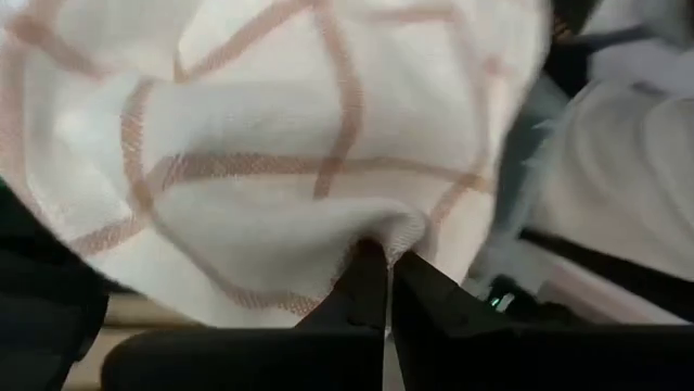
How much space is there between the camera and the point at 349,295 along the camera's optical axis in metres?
0.070

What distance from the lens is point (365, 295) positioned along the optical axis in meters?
0.070

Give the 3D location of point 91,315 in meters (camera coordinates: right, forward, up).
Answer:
(-0.136, 0.182, -0.061)

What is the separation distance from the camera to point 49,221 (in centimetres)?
11.2

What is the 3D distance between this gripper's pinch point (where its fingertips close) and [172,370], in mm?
79

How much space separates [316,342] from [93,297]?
212mm

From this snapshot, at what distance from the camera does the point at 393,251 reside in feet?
0.315

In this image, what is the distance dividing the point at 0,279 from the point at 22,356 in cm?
4.1

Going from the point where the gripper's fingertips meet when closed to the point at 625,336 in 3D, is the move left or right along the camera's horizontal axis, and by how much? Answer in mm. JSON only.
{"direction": "right", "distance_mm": 18}

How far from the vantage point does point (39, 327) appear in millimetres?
162

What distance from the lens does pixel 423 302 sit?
6.7 cm

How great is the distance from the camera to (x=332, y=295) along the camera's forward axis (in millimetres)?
70

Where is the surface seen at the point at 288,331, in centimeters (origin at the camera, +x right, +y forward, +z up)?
(-0.6, 3.6, -1.3)

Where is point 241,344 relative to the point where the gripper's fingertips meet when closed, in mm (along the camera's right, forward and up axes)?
(-21, -74, 4)

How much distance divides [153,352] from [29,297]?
193 mm

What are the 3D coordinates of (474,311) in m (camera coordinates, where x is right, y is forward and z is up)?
(0.023, 0.064, -0.020)

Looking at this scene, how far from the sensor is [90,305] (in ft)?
0.609

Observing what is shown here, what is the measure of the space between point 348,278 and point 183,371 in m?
0.045

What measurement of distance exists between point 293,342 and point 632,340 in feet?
0.111

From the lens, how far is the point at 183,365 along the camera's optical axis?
0.118 feet

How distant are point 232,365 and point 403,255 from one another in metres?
0.062
